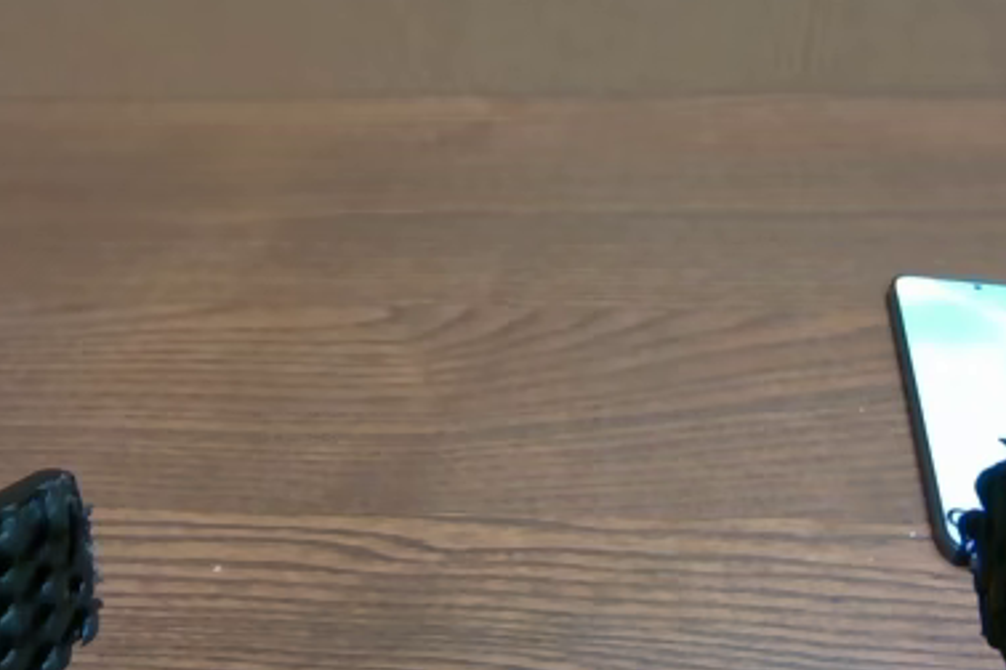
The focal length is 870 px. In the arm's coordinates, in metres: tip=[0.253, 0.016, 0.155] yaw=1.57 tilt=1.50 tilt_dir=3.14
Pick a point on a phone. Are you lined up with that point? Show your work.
Phone: at (1002, 368)
Spot straight below the gripper: below the image
Offset right in the image ~ 0.196 m
Offset up in the image ~ 0.203 m
Image right, in the arm's axes = (cos(yaw), sin(yaw)) = (cos(1.57), sin(1.57)) = (0.001, 1.000)
Image up, in the arm's axes = (-sin(yaw), cos(yaw)) = (-1.000, 0.001)
Move = offset right * image right + offset up * image up = 0.196 * (0.001, 1.000) + 0.203 * (-1.000, 0.001) = (-0.203, 0.196) m
New position = tip + move = (0.253, 0.016) + (-0.203, 0.196) = (0.050, 0.212) m
Length of the move = sqrt((-0.203)**2 + 0.196**2) = 0.282 m
Lined up (within 0.02 m)? 0.282 >= 0.02, so no
